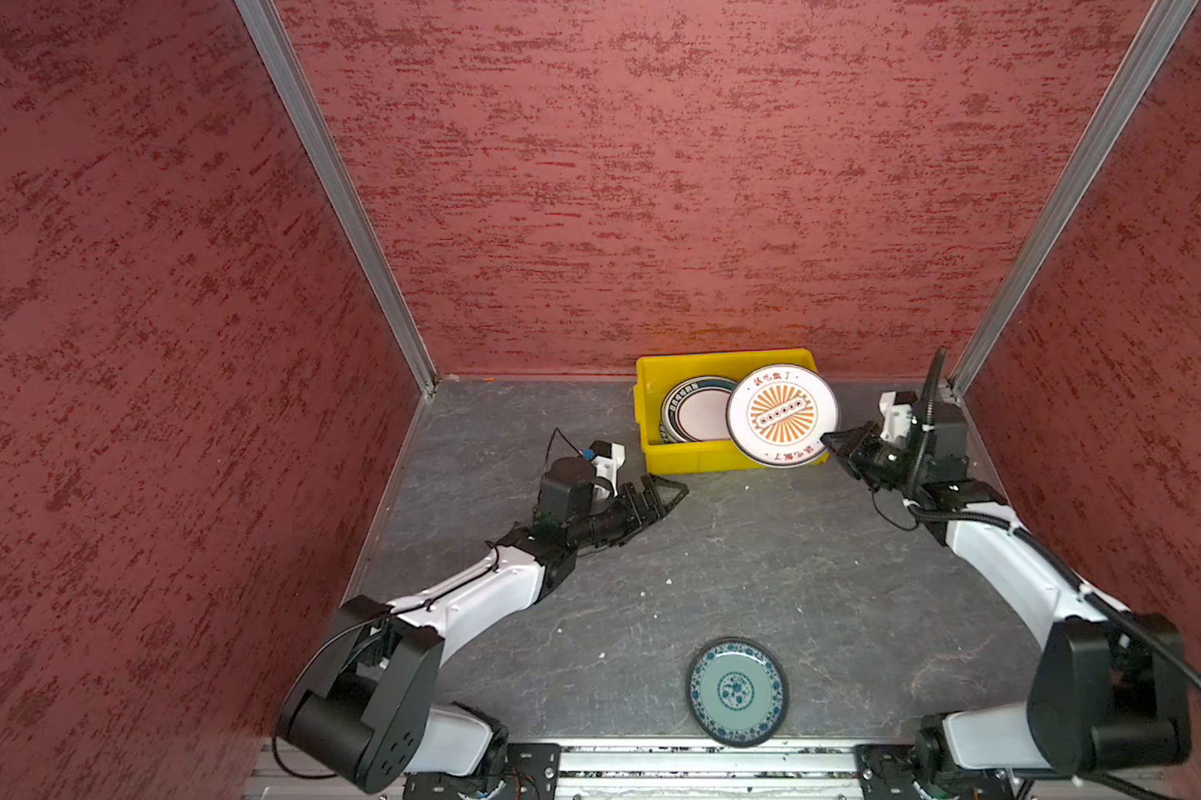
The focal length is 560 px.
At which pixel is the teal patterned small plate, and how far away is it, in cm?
(738, 687), 82.8 cm
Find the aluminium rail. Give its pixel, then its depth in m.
(803, 773), 0.769 m
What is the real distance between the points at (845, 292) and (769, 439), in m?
0.402
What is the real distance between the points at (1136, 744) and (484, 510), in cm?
92.9
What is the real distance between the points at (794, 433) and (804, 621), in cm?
30.4
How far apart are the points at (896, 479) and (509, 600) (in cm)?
50.6
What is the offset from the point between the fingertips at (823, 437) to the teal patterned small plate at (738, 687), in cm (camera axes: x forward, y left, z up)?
-4.7, 14.0, -37.1
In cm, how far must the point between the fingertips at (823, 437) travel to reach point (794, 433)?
4.7
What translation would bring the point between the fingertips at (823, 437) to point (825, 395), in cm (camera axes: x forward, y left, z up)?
3.2, -1.1, 6.9
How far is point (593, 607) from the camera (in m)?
0.908
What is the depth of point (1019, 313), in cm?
109.7
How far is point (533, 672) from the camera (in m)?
0.843
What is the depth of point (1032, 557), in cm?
53.2
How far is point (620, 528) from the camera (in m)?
0.767
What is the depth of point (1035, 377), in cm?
104.3
